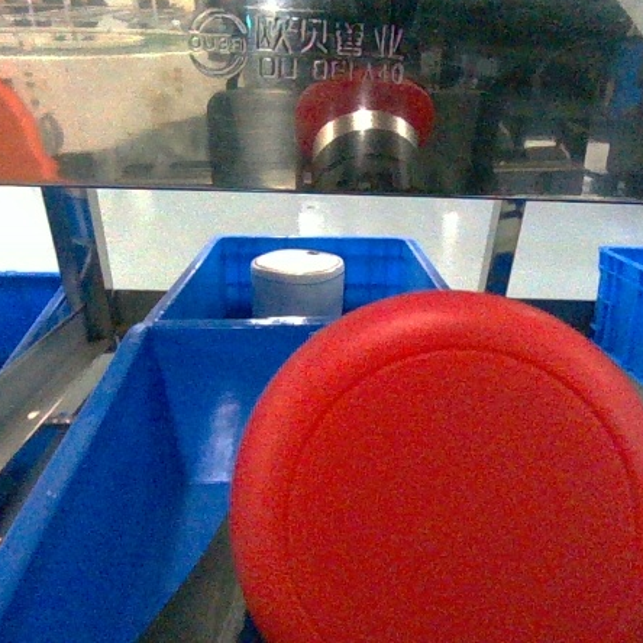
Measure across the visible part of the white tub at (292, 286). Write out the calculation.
Real size ≈ 13.7 cm
Edges: (251, 286), (343, 286)
Size in the image = 343 − 251 = 92 px
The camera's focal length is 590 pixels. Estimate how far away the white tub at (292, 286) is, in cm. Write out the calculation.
Distance = focal length × real size ÷ size in the image = 590 × 13.7 ÷ 92 = 87.9 cm
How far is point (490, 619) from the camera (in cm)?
6.3
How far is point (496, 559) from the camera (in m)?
0.06
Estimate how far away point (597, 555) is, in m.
0.06
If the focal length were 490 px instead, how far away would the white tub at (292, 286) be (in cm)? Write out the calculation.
Distance = focal length × real size ÷ size in the image = 490 × 13.7 ÷ 92 = 73.0 cm
